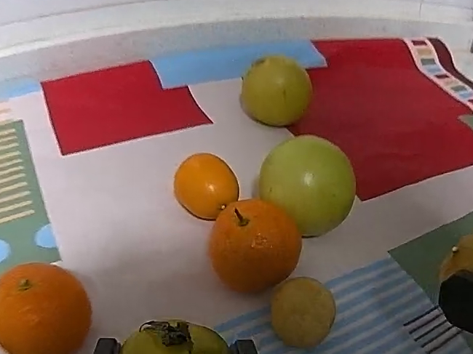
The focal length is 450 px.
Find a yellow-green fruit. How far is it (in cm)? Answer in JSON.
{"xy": [276, 89], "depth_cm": 27.5}
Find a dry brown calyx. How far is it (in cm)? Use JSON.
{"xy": [175, 335], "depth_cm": 10.6}
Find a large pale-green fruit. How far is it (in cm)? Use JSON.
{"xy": [307, 183], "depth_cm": 19.8}
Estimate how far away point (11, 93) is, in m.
0.30
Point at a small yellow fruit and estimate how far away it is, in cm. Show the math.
Location: (300, 312)
Edges: (303, 277), (303, 349)
Span in the image = 349 − 277 = 72 px
Actual span ≈ 2.9 cm
Depth = focal length × actual span / span in the image = 450 × 2.9 / 72 = 18.1 cm
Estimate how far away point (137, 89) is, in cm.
31.3
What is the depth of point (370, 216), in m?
0.24
